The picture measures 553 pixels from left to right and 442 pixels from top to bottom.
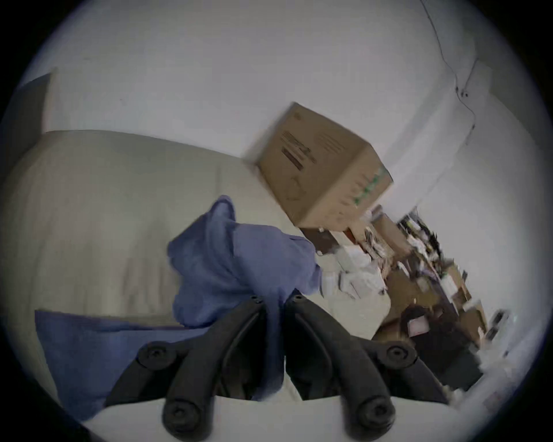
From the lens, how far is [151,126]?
58.5 cm

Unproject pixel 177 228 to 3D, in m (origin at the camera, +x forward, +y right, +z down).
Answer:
(0.388, -0.265, 0.017)

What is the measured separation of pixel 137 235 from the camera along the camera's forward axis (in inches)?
11.76

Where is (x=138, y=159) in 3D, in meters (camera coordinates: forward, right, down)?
(0.457, -0.534, -0.243)

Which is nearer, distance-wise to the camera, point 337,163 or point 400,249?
point 337,163

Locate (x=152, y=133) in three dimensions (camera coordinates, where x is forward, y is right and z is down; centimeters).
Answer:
(61.4, -64.9, -46.0)

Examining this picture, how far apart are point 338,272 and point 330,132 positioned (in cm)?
63.4

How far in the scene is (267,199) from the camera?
79.0cm

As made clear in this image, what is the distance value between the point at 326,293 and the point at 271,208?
435mm

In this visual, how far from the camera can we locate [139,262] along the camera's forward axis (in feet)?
0.864

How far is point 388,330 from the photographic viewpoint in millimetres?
822

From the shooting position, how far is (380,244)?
47.39 inches

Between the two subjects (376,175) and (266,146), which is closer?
(376,175)

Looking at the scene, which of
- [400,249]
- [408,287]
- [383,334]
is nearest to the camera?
[383,334]

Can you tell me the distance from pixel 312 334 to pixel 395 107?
1.897 meters

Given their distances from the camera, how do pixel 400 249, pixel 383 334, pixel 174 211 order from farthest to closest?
pixel 400 249 > pixel 383 334 > pixel 174 211

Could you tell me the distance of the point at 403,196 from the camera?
6.936 ft

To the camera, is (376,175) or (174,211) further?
(376,175)

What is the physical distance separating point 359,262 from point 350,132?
1.933 ft

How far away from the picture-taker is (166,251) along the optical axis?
324mm

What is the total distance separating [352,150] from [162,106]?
91.2 centimetres

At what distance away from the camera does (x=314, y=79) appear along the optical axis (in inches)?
28.83

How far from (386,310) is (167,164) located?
125.8 centimetres
